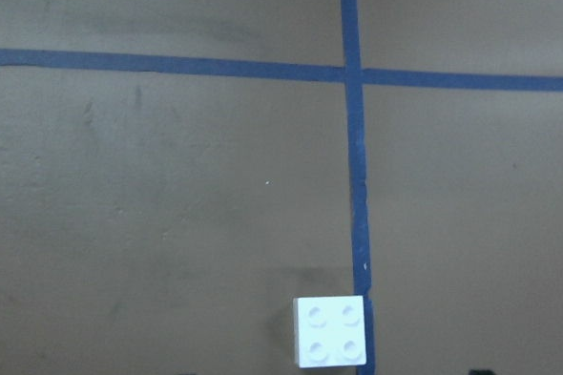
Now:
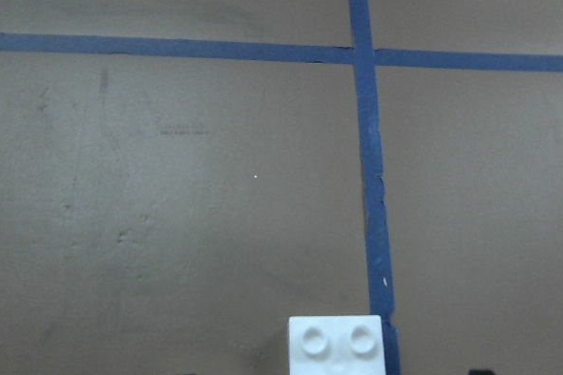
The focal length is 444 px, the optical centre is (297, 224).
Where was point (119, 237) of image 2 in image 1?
[162, 233]
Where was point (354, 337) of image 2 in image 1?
[344, 312]
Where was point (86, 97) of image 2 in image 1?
[124, 113]
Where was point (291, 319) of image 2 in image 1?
[298, 299]
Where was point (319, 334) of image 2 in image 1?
[319, 311]
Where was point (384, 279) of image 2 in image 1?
[364, 264]
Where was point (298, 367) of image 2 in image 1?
[304, 334]
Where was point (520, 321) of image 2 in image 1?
[462, 294]
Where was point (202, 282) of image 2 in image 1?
[229, 269]
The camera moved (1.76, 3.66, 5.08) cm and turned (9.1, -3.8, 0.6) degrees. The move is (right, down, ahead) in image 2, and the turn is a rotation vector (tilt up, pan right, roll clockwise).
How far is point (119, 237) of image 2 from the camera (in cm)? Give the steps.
Match in image 1: (162, 233)
Lens distortion: small
With the camera's turn undone = (162, 233) rotated by (-9.1, 3.8, -0.6) degrees = (192, 305)
Disparity in x = 192 − 119 = 73 px
Pixels from centre = 192 − 297 = -105 px
Depth = (focal length × move right − pixels from centre × move ahead) ÷ disparity = (444 × 1.76 − (-105) × 5.08) ÷ 73 = (781.44 − (-533.4)) ÷ 73 = 1314.84 ÷ 73 = 18.0 cm
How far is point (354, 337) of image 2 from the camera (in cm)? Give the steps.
Match in image 1: (344, 312)
Lens distortion: small
With the camera's turn undone = (344, 312) rotated by (-9.1, 3.8, -0.6) degrees = (378, 389)
Disparity in y = 389 − 337 = 52 px
Pixels from centre = 389 − 224 = 165 px
Depth = (focal length × move down − pixels from centre × move ahead) ÷ disparity = (444 × 3.66 − 165 × 5.08) ÷ 52 = (1625.04 − 838.2) ÷ 52 = 786.84 ÷ 52 = 15.1 cm
